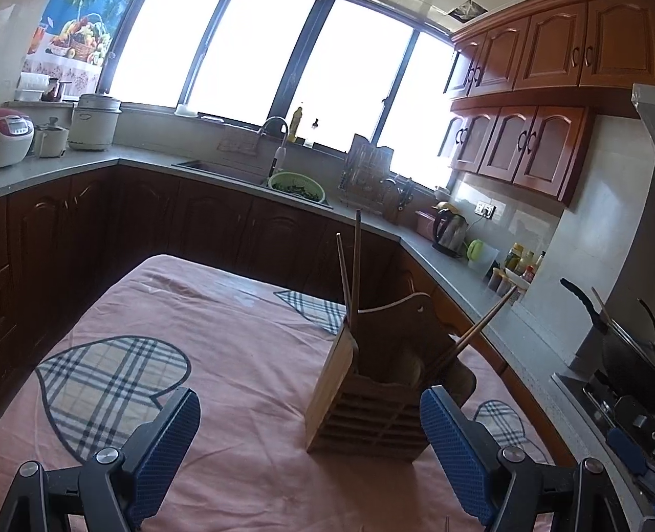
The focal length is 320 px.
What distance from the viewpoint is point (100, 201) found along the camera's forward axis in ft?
3.832

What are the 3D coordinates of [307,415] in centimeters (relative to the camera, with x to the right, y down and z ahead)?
(-2.3, 17.4, 33.9)

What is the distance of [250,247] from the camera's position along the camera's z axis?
146.1 centimetres

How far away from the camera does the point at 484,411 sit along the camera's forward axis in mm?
473

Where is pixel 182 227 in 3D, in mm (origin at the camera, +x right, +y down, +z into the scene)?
(-684, -199, 1382)

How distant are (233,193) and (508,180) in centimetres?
124.3

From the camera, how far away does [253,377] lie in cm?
37.3

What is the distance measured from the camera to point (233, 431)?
11.11 inches

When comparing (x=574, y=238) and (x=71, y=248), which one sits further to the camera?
(x=71, y=248)

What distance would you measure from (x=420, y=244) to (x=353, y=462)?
1347 millimetres

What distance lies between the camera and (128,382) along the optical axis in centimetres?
28.0

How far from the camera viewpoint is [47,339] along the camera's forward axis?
0.903 m

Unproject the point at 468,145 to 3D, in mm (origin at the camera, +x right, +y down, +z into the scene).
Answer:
(816, -718, 1602)

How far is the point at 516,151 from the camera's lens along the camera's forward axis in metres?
1.190

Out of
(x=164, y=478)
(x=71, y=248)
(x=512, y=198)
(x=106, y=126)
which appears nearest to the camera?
(x=164, y=478)

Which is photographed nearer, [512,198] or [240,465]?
[240,465]

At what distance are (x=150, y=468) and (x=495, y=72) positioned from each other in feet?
6.072

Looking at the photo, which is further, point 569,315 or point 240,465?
point 569,315

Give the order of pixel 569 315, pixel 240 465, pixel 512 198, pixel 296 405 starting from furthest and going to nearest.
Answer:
1. pixel 512 198
2. pixel 569 315
3. pixel 296 405
4. pixel 240 465

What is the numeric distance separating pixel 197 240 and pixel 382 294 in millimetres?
934

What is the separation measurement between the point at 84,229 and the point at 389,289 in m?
1.441

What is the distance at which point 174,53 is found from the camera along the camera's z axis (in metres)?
1.645

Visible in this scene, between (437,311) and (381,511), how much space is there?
2.890ft
